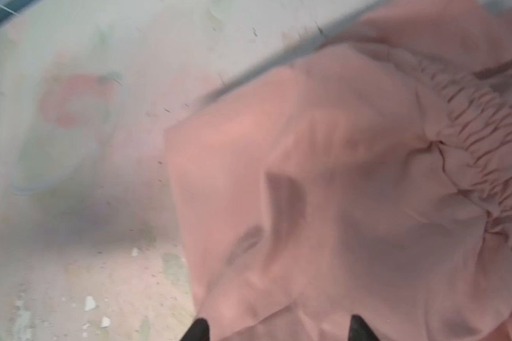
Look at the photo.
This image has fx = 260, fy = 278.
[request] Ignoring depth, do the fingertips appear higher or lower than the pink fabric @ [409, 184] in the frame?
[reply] lower
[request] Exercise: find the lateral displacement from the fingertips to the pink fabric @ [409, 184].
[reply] right by 7.7 centimeters
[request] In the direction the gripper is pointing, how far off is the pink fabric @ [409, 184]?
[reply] 6.8 centimeters
